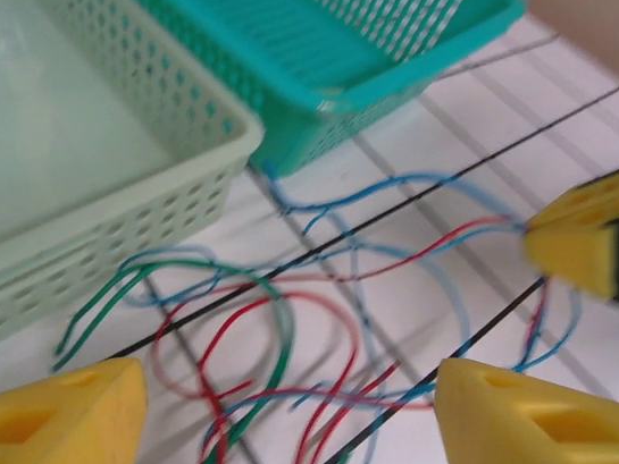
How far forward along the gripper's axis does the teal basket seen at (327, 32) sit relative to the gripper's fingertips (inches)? 16 inches
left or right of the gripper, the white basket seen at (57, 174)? left
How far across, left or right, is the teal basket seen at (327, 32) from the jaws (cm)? right: 4 centimeters
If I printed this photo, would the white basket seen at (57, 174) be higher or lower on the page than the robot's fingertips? higher
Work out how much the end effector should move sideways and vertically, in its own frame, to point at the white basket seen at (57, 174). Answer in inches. left: 6 inches, then down: 1 inch
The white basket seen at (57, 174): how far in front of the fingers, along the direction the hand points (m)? 0.19 meters
